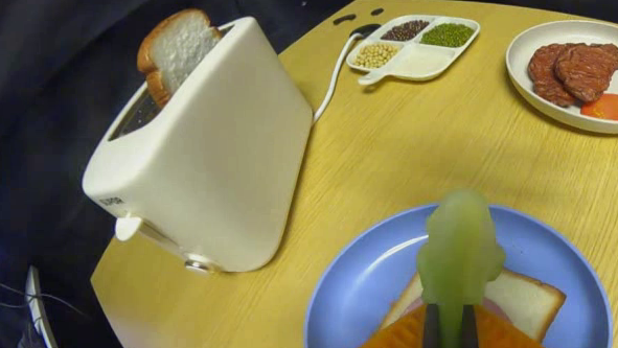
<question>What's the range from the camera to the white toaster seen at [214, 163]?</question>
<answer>259mm</answer>
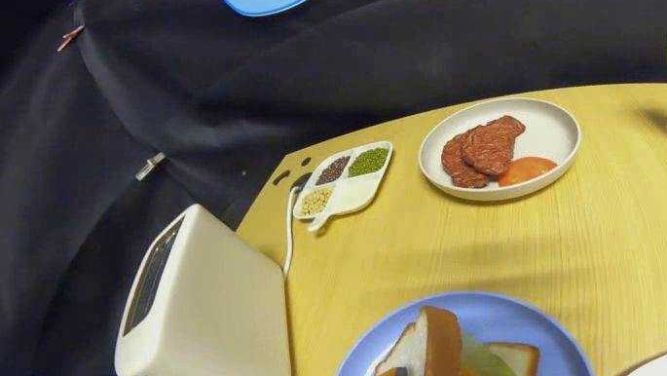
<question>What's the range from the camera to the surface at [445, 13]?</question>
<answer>436mm</answer>
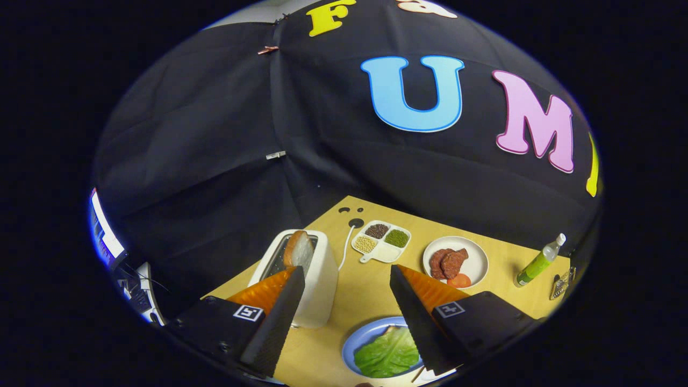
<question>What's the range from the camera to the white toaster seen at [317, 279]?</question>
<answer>268mm</answer>
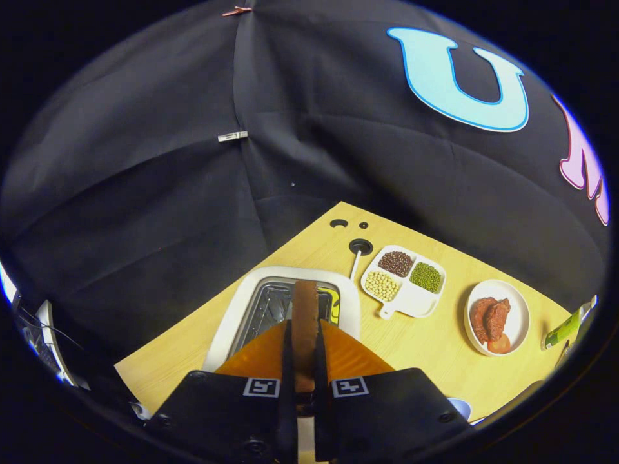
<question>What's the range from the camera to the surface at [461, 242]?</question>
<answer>463mm</answer>
